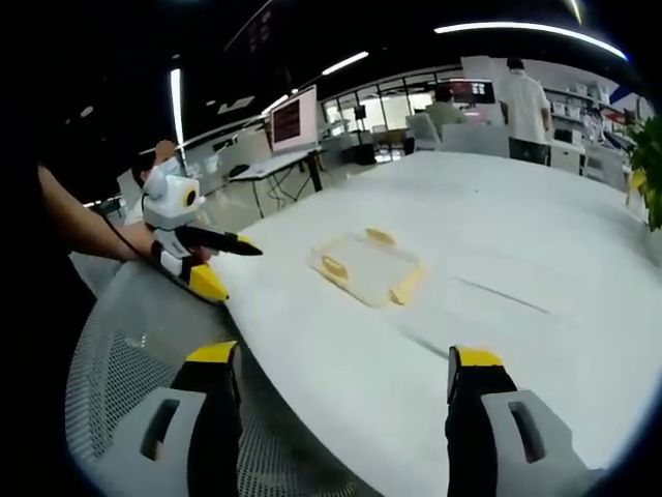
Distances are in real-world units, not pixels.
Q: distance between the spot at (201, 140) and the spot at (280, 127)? 518.2 cm.
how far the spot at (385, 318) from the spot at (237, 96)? 566.0 cm.
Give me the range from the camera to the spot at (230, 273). 41.4 cm.
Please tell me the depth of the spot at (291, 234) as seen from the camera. 50.3 cm.
